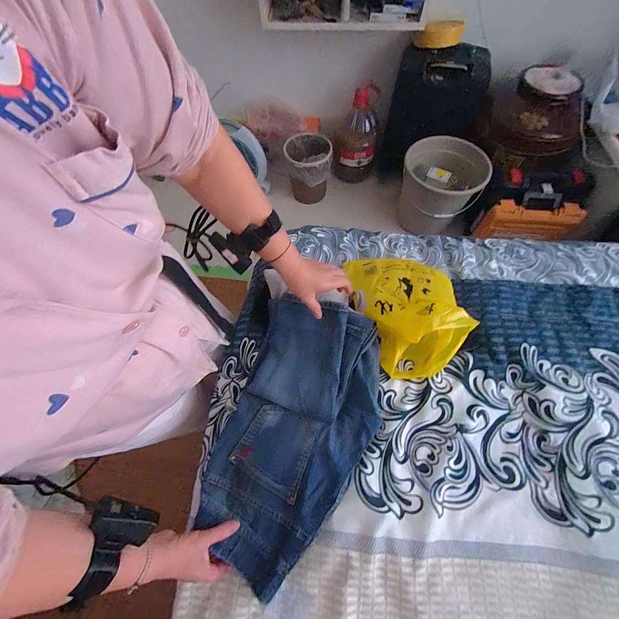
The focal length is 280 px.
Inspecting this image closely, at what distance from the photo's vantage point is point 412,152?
4.679 feet

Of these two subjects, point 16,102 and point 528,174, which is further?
point 528,174

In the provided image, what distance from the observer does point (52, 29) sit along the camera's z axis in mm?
136

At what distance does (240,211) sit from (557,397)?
659 mm

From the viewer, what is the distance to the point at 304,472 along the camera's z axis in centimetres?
49.0

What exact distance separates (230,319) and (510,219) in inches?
51.53

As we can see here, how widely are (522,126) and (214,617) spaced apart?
1792mm

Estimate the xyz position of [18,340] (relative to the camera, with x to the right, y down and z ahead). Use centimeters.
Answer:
(-16.3, 1.8, 15.5)

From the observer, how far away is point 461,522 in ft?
1.529

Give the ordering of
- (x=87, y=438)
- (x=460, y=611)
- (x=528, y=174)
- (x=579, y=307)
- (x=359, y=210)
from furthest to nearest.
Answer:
(x=359, y=210)
(x=528, y=174)
(x=579, y=307)
(x=460, y=611)
(x=87, y=438)

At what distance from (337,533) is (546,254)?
0.820 m

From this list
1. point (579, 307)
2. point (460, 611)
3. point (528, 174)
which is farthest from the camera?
point (528, 174)

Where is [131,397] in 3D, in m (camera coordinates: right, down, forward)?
(-0.202, 0.100, 0.312)

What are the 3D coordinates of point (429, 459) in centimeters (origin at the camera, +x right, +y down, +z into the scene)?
(21.5, 26.9, 49.5)

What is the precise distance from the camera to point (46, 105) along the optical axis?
142 mm

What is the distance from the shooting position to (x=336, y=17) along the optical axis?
109.8 cm

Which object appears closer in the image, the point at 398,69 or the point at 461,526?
the point at 461,526

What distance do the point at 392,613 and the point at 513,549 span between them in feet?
0.725

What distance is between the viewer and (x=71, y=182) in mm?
160

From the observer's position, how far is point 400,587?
43.1 cm

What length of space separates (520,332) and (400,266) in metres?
0.286

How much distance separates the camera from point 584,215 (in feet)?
3.799

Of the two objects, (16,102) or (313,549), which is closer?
(16,102)
